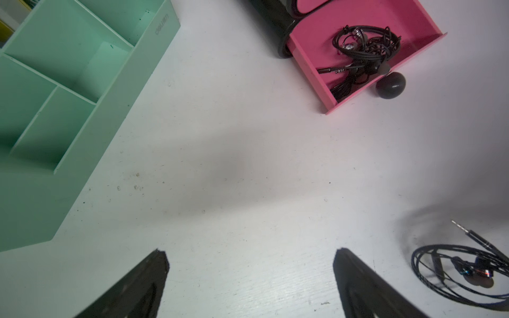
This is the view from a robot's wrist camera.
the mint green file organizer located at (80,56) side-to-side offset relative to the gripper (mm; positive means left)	211
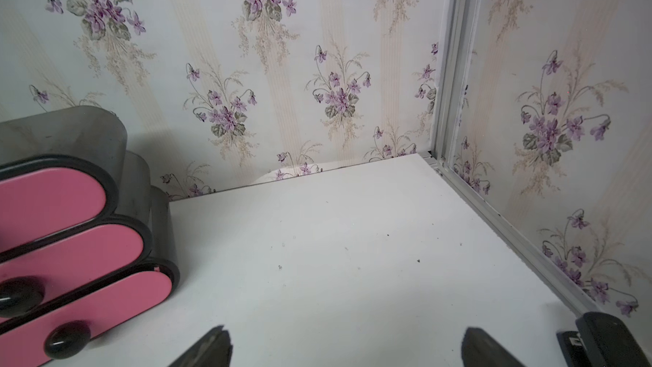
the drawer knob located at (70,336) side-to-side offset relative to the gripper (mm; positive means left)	262
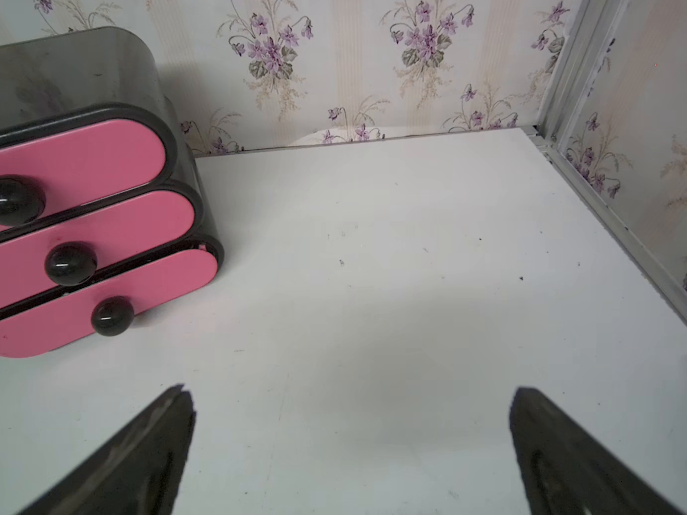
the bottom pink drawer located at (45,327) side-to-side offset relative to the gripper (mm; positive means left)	252
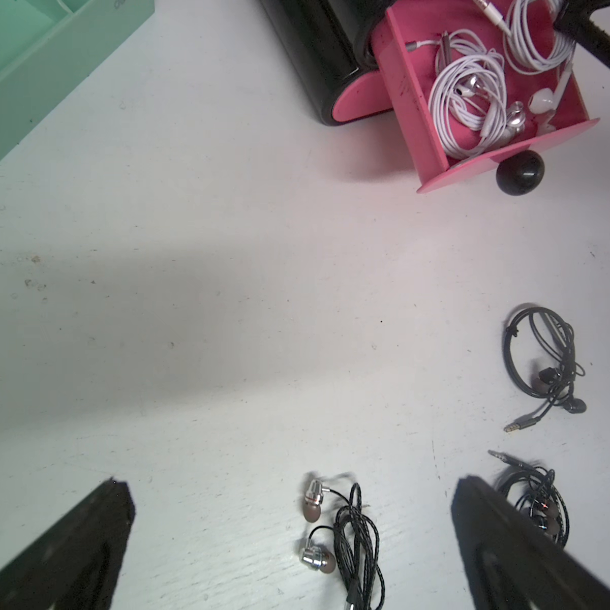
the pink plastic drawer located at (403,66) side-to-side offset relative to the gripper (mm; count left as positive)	-69
